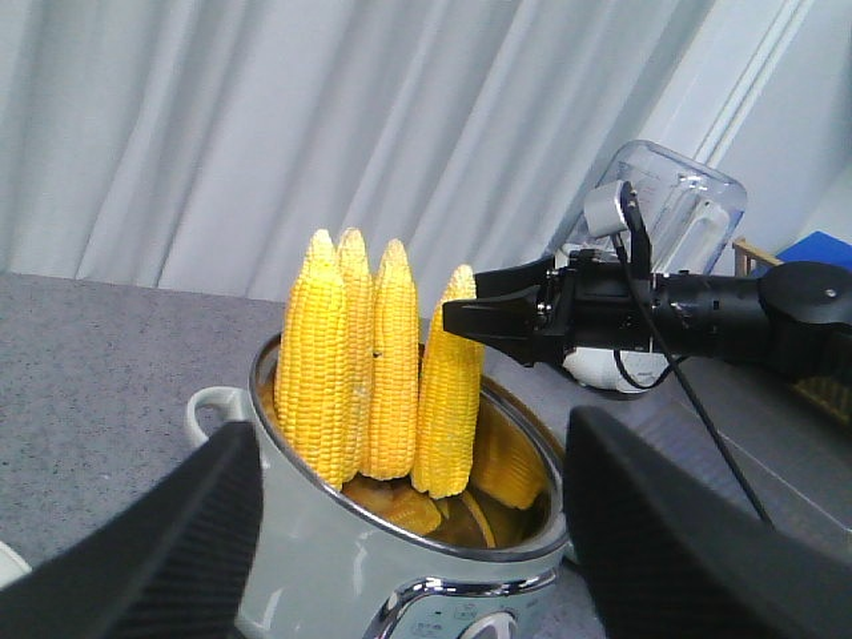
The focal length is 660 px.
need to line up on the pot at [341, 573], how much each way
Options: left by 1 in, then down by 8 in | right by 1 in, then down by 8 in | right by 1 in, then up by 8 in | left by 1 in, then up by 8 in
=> left by 1 in, then down by 8 in
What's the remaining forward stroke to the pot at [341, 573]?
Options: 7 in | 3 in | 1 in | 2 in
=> 7 in
